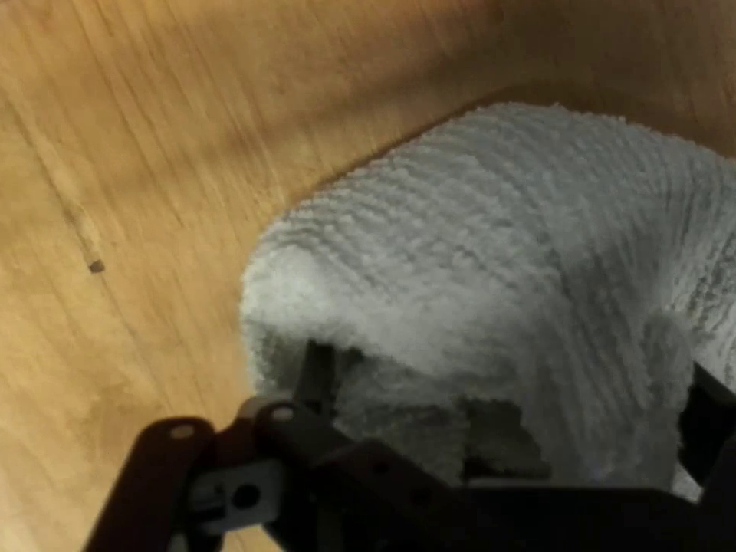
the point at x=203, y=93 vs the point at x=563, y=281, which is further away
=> The point at x=203, y=93
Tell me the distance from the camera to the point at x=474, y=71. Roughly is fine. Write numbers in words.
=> Seventeen centimetres
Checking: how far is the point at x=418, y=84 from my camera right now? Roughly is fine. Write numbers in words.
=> Seventeen centimetres
